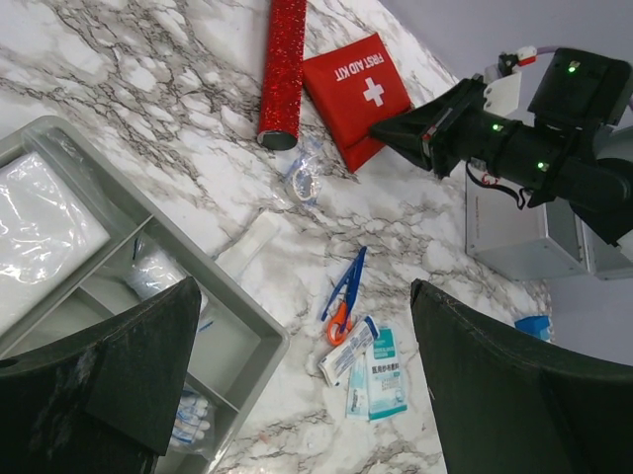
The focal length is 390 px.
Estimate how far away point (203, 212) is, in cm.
33.3
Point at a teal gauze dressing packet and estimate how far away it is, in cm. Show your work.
Location: (386, 382)
Edges: (382, 325), (388, 415)
Size in the image = √((388 − 382)² + (415 − 325)²) = 90 px
Actual size ≈ 9.6 cm
Depth = focal length × actual size ÷ size in the image = 390 × 9.6 ÷ 90 = 41.6 cm
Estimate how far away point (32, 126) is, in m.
0.231
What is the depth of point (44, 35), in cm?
28.0
